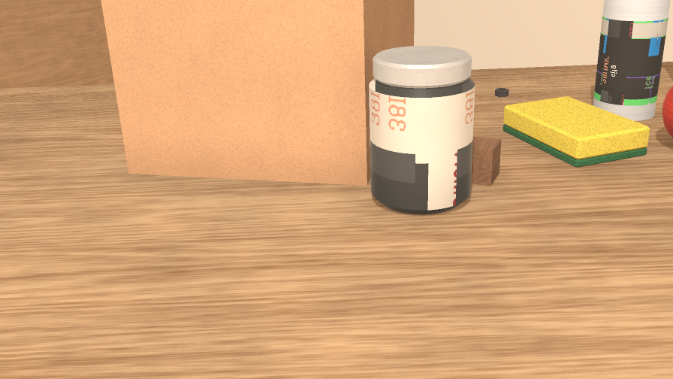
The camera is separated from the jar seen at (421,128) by 45.5 centimetres.
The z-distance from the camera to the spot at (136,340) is 35.7 centimetres.
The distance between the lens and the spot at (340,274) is 41.2 centimetres.
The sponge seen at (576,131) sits 56.3 centimetres from the camera.
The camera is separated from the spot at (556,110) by 61.9 centimetres.
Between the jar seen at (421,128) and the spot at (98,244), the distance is 22.5 centimetres.
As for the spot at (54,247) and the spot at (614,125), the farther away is the spot at (614,125).
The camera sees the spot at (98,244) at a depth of 46.1 centimetres.
